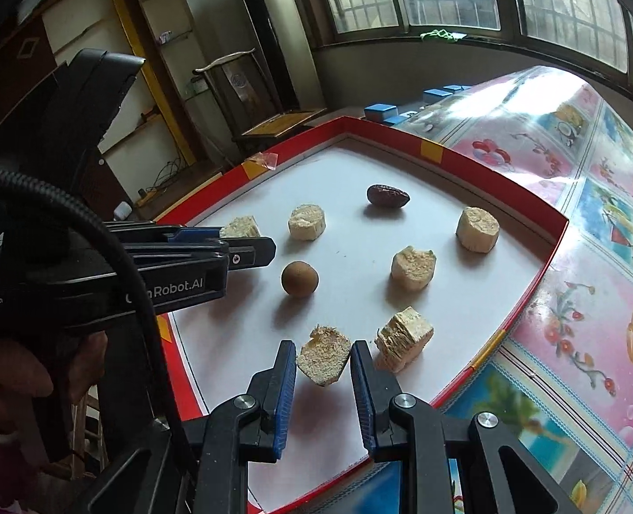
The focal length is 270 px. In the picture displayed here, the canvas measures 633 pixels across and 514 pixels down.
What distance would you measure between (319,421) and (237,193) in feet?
0.76

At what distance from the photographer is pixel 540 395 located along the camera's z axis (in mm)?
93

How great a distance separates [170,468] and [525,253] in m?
0.22

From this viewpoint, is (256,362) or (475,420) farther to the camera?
(256,362)

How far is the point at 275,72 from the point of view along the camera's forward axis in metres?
1.48

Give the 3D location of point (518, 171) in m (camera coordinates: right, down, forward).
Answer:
(0.212, -0.097, 0.222)

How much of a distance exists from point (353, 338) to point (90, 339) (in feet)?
0.45

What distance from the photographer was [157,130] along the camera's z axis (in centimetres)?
151.7

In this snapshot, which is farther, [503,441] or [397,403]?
[397,403]

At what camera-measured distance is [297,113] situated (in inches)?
58.96

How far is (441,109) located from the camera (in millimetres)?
287

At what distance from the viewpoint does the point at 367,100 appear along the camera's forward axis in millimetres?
1552

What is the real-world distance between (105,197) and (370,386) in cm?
204.7

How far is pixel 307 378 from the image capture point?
133 millimetres

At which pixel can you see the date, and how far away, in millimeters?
(387, 196), 196 millimeters

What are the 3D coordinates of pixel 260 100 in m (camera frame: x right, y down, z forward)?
(-0.356, -1.006, 1.514)

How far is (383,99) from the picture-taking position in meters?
1.46

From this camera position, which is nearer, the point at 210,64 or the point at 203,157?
the point at 210,64
